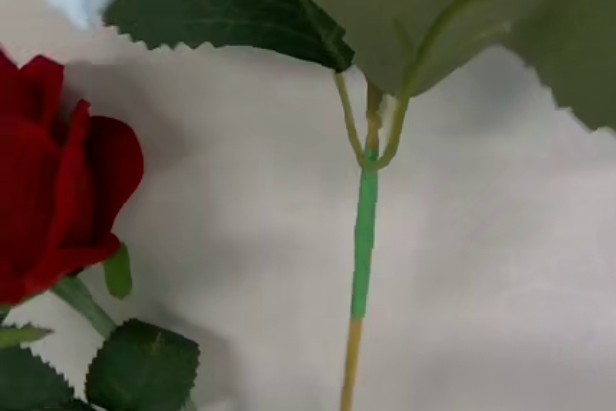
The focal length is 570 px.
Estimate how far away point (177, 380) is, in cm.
17.9
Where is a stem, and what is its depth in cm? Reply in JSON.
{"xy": [78, 295], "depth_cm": 17.0}
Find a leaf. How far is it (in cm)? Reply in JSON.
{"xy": [137, 372], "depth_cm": 17.6}
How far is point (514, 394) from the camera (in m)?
0.18
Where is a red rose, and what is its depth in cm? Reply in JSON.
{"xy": [61, 196], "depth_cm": 13.9}
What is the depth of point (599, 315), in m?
0.16
